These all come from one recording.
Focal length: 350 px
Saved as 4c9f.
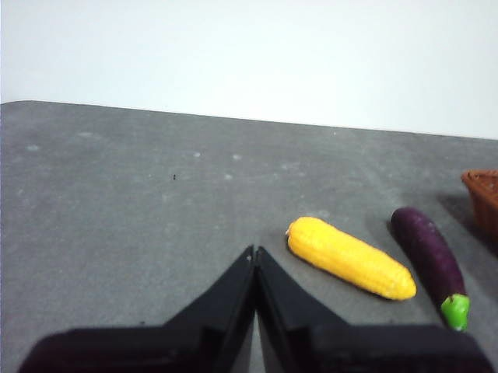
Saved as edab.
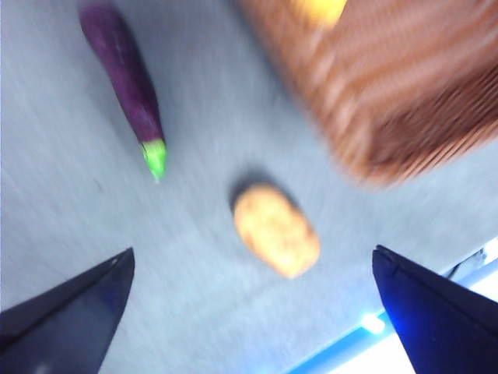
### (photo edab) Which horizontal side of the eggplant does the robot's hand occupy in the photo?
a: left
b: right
b

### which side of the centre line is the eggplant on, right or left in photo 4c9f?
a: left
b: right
b

